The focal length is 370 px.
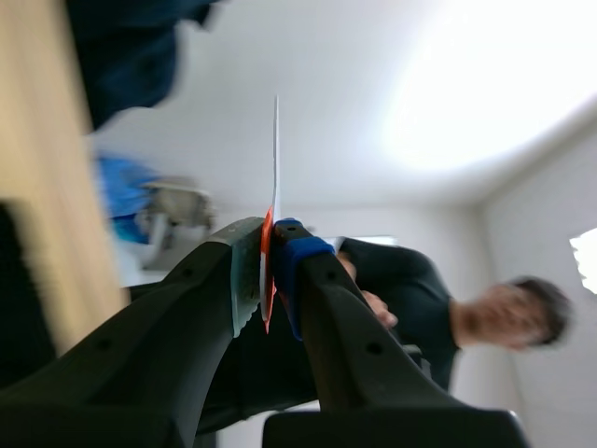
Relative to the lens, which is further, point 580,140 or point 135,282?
point 135,282

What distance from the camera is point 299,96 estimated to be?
4.606 ft

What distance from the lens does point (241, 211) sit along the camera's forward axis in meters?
2.420

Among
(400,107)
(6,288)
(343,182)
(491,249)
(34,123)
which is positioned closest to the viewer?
(6,288)

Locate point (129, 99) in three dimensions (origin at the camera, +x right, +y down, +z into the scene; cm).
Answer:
(-26.5, -18.6, 54.8)

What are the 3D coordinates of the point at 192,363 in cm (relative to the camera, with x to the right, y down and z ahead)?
(-2.4, 3.1, 7.9)

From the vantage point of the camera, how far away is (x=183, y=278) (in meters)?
0.085

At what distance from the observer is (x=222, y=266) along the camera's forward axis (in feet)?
0.308

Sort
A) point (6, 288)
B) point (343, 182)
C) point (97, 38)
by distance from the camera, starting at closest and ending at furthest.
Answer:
point (6, 288) < point (97, 38) < point (343, 182)

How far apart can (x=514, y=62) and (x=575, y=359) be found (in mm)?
1474

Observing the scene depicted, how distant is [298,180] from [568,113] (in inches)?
50.62

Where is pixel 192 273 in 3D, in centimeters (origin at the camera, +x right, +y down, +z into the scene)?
(-2.7, 1.2, 8.7)

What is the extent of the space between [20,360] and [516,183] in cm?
234.5

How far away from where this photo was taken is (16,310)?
163mm

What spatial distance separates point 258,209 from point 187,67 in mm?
1251

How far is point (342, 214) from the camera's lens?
2.489 metres

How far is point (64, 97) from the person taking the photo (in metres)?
0.389

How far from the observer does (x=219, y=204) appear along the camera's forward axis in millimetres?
2306

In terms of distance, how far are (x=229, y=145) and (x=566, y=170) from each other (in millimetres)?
1601

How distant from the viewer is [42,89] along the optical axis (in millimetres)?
352

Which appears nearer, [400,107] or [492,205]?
[400,107]

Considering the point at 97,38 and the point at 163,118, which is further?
the point at 163,118

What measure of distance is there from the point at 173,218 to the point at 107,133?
888mm
